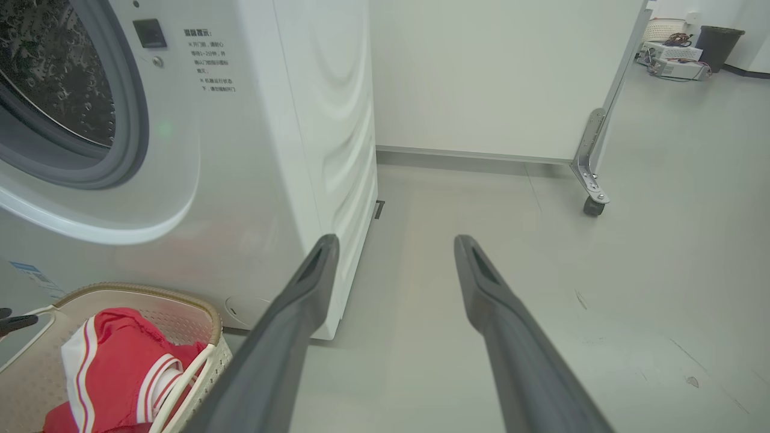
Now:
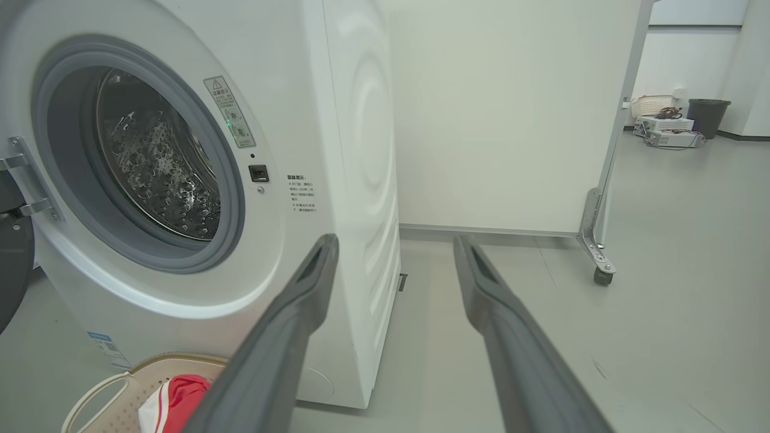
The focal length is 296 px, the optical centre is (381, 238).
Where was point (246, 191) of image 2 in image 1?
[140, 65]
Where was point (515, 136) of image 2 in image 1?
[517, 37]
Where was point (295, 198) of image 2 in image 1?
[201, 68]
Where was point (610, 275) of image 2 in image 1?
[601, 205]
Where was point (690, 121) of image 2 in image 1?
[699, 51]
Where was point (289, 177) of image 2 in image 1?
[186, 32]
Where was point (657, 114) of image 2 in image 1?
[665, 40]
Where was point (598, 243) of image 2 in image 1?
[592, 172]
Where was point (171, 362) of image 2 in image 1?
[102, 294]
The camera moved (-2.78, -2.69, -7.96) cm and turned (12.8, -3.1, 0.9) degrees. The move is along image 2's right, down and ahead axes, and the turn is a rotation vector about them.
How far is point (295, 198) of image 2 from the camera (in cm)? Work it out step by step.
Same point in image 1: (201, 68)
Lens distortion: small
Without the rotation = (201, 68) rotated by (-12.8, 3.1, -0.9) degrees = (235, 153)
Parallax in x = 235 - 295 = -60 px
Pixels from centre = 235 - 381 = -146 px
Depth = (focal length * move right - pixels from centre * move ahead) / parallax = (296 * (-2.78) - (-146) * (-7.96)) / (-60) = (-822.88 - 1162.16) / (-60) = -1985.04 / (-60) = 33.1 cm
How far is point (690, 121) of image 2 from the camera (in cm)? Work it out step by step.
Same point in image 1: (699, 51)
Lens distortion: too large to triangulate
Depth ~ 249.0 cm
